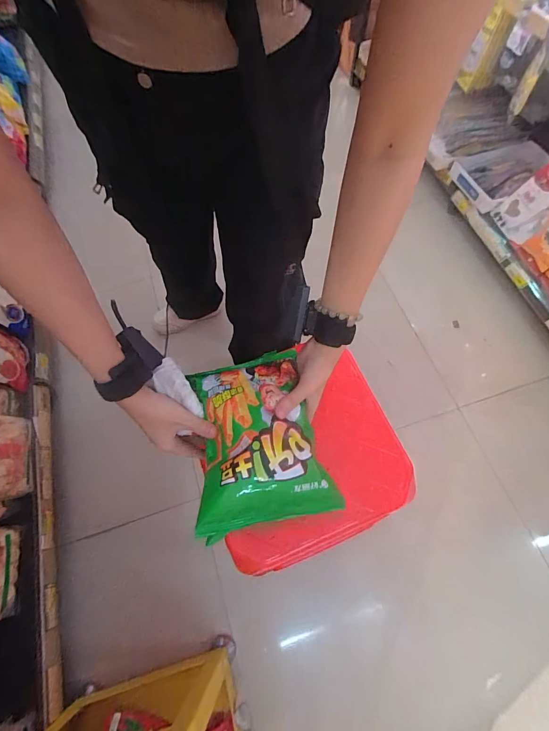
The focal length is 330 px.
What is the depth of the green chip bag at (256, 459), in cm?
38.0
